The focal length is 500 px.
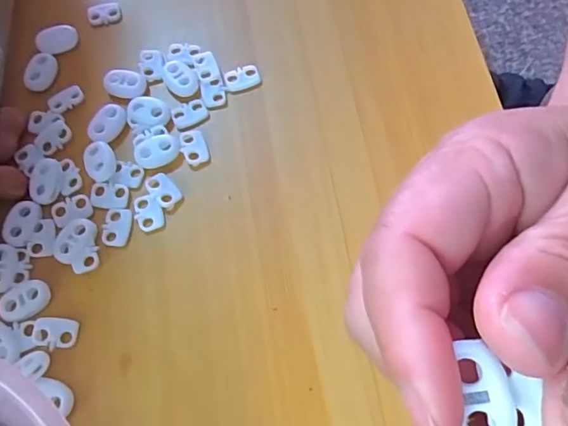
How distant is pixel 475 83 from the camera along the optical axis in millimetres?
262

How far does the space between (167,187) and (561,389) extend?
190 mm

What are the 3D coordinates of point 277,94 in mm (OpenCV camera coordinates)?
(-3, -62, 260)

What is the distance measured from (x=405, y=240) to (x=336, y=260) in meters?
0.122

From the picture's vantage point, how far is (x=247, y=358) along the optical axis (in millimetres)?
212

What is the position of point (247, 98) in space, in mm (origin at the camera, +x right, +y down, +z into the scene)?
(-19, -60, 260)

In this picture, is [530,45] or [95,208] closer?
[95,208]

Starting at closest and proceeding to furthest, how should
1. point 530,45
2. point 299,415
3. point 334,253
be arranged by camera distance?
point 299,415 → point 334,253 → point 530,45

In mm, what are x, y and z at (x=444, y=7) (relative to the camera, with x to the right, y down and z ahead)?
(90, -115, 278)

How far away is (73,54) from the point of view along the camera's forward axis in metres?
0.278

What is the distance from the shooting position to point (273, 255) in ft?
0.747

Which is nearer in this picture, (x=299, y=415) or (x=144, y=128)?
(x=299, y=415)

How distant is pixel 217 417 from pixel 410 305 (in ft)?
0.438

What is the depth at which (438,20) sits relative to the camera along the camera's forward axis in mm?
277

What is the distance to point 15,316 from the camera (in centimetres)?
21.9

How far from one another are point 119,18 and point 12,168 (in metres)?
0.105

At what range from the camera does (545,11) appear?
0.940m

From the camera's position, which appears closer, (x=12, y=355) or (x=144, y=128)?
(x=12, y=355)

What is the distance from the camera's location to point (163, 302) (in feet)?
0.728

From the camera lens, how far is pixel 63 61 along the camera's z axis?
27.5 cm

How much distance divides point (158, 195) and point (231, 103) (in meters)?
0.063

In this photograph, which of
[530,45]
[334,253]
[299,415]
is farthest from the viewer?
[530,45]

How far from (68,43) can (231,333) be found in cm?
18.6
